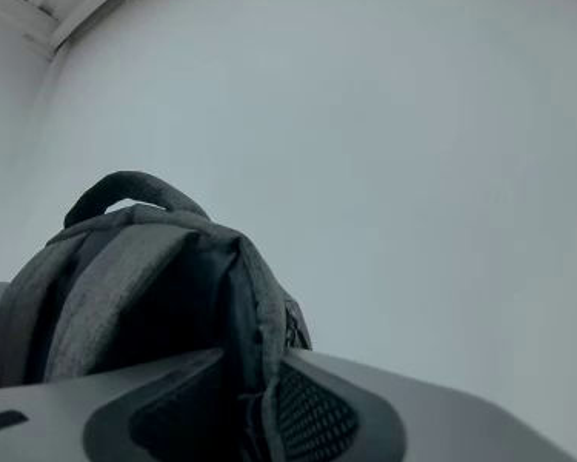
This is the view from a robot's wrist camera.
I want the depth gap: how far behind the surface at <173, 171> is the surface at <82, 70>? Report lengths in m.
0.272
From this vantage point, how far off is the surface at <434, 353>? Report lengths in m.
0.364
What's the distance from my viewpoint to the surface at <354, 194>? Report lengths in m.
0.441
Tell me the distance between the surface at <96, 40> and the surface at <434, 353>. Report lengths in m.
1.993
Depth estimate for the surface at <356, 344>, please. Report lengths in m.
0.401
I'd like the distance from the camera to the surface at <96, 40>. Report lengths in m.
0.851
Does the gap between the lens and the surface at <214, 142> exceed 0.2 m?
Yes.
